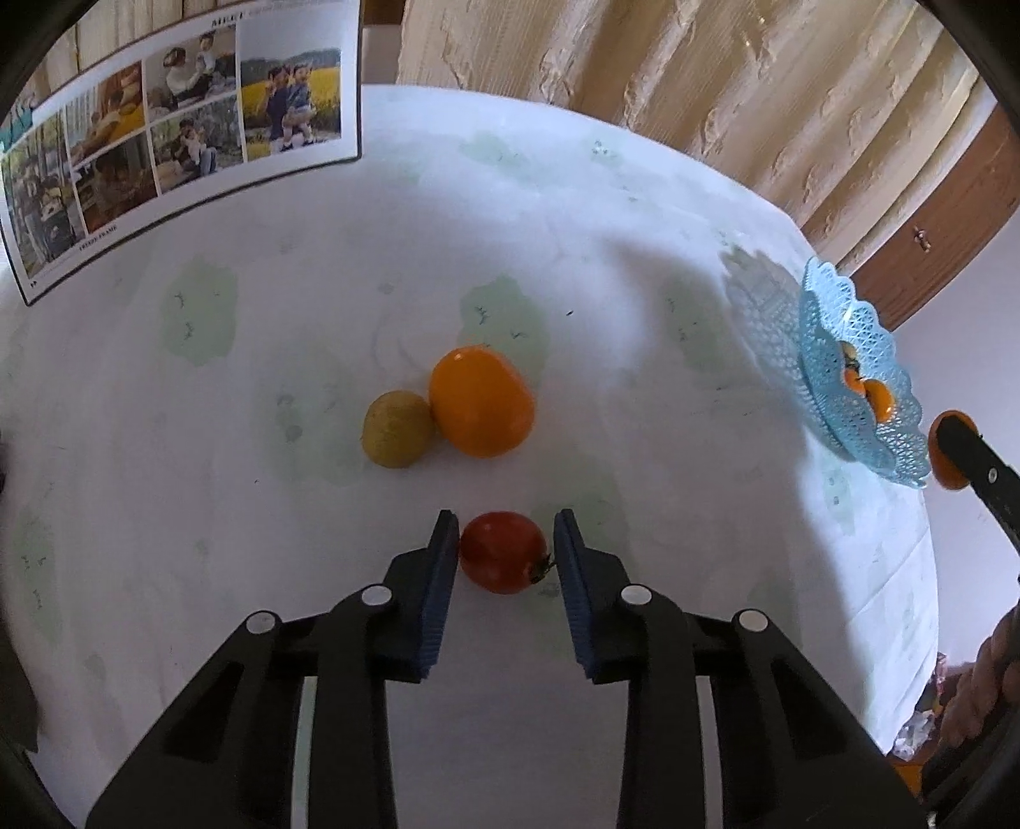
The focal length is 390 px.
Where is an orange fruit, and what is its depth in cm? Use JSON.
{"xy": [480, 402], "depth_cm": 13.2}
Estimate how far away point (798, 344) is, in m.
0.26
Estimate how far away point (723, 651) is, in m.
0.06
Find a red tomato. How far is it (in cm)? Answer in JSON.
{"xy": [504, 552], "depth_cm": 11.8}
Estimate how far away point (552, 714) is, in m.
0.12
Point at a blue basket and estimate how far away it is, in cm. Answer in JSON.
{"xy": [829, 358], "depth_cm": 18.6}
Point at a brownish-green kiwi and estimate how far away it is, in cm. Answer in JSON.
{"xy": [397, 429], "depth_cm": 12.7}
